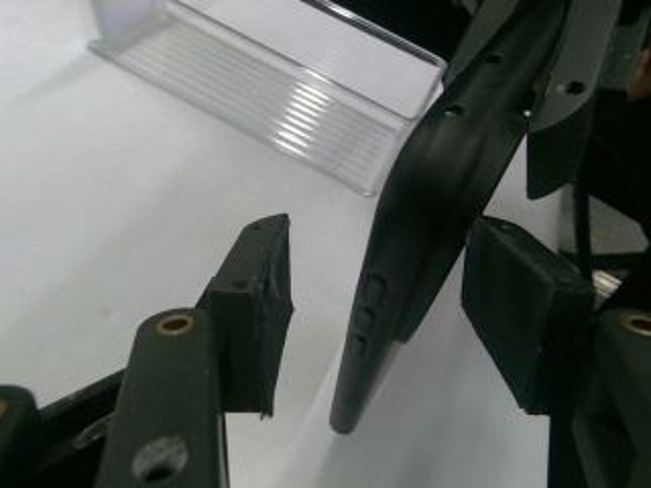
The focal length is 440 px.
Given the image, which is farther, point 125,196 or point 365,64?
point 365,64

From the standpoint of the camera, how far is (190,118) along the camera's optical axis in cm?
32.5

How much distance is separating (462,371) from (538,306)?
0.205 m

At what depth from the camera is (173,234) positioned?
0.867 feet

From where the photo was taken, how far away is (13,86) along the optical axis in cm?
29.7

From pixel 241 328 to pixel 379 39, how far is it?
0.461 metres

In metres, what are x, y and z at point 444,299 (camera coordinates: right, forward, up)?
(0.079, 0.291, -0.037)

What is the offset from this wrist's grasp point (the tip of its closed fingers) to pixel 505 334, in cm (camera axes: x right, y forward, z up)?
(2.4, -2.7, -1.0)

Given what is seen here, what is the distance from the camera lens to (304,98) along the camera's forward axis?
1.229 feet

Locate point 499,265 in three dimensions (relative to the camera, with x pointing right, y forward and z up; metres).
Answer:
(0.035, 0.088, -0.004)

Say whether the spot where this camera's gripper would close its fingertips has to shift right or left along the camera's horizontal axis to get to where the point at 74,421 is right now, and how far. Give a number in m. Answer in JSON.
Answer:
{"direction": "left", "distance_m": 0.050}

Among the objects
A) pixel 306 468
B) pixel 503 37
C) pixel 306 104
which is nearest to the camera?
pixel 503 37

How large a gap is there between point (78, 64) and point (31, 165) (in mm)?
105

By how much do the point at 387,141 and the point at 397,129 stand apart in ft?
0.080

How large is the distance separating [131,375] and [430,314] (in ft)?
0.784

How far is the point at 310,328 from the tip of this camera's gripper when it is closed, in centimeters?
14.6

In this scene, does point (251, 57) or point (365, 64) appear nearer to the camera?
point (251, 57)

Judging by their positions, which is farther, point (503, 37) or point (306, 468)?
point (306, 468)

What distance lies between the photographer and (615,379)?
2.35 inches

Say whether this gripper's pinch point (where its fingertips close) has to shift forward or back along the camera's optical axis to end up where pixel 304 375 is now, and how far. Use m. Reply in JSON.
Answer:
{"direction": "forward", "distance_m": 0.122}

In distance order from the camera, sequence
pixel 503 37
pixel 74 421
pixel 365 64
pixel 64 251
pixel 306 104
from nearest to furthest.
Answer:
1. pixel 74 421
2. pixel 503 37
3. pixel 64 251
4. pixel 306 104
5. pixel 365 64

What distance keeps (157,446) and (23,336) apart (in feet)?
0.658

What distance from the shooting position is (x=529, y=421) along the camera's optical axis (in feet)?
0.837

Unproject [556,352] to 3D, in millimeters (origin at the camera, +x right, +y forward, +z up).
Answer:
(40, 75, -19)

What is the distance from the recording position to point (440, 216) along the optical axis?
100 mm

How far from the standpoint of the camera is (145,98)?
1.064ft

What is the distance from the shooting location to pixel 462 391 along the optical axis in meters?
0.255
